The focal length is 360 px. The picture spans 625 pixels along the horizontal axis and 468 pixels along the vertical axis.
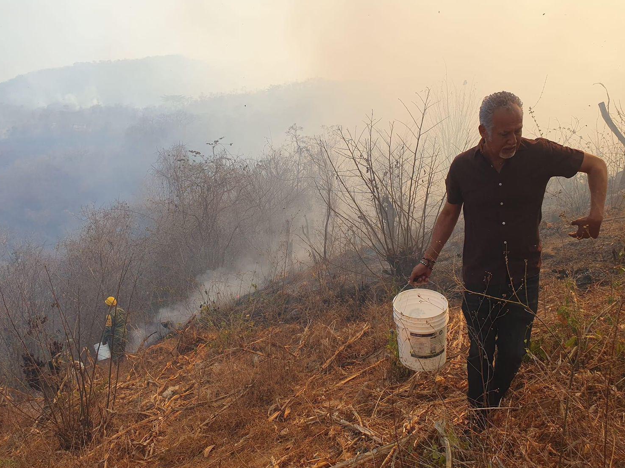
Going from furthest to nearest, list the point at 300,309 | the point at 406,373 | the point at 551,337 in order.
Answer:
the point at 300,309, the point at 406,373, the point at 551,337

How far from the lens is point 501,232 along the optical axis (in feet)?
6.19

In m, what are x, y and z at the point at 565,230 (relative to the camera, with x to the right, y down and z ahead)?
(4.53, -0.07, 6.37)

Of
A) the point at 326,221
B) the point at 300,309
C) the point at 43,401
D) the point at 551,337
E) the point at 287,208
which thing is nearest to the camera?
the point at 551,337

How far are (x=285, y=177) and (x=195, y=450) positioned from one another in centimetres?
1296

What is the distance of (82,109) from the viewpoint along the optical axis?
157ft

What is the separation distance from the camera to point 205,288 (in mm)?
10643

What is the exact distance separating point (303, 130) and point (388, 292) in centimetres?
3392

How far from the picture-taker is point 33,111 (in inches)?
1854

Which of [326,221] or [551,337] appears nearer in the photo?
[551,337]

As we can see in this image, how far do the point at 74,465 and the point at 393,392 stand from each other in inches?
92.2

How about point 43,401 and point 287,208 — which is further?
point 287,208

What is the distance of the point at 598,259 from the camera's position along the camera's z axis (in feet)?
14.4

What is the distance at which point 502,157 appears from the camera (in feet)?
5.94

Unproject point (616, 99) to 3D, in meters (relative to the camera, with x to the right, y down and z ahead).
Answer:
(18.22, -8.08, 21.28)

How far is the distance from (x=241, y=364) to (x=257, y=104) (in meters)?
45.8

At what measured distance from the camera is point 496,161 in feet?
6.17

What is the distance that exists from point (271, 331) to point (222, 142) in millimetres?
41292

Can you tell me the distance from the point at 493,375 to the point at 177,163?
15918 mm

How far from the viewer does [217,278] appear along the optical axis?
457 inches

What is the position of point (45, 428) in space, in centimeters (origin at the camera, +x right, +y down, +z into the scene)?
(-240, 174, 326)

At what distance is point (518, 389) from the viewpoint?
235cm

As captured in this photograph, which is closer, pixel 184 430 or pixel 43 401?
pixel 184 430
